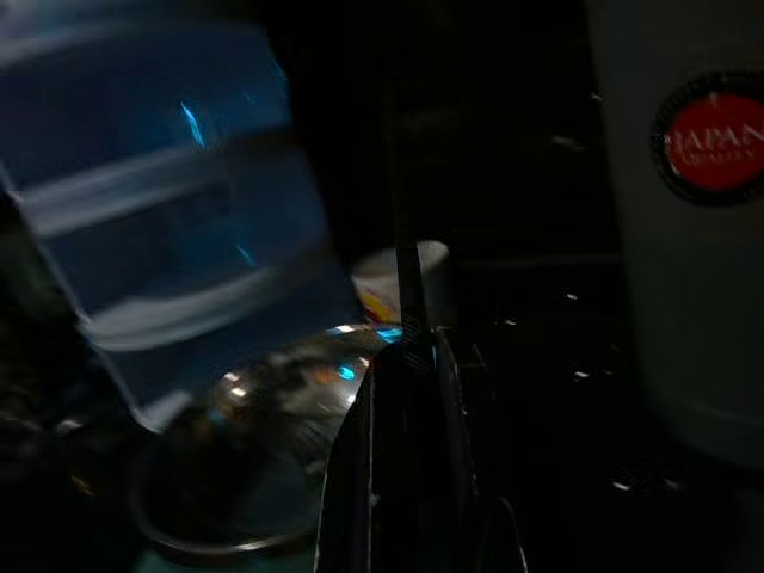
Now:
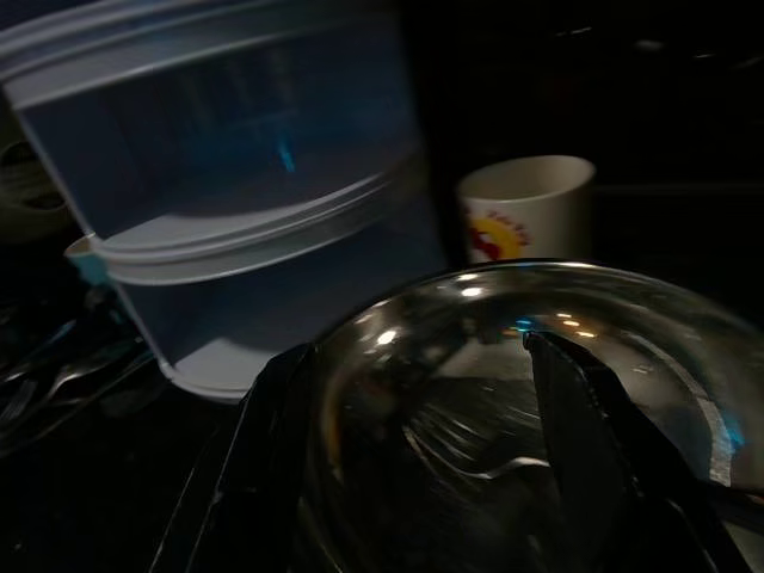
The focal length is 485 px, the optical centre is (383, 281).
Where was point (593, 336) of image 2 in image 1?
hidden
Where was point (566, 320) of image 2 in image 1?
hidden
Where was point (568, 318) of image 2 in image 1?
hidden
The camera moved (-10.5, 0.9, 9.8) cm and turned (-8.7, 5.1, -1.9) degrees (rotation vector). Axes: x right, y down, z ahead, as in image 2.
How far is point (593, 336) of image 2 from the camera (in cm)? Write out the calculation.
Match in image 1: hidden, so can't triangulate
Estimated depth ≈ 21.6 cm
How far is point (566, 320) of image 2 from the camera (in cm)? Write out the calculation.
Match in image 1: hidden, so can't triangulate
Estimated depth ≈ 22.5 cm
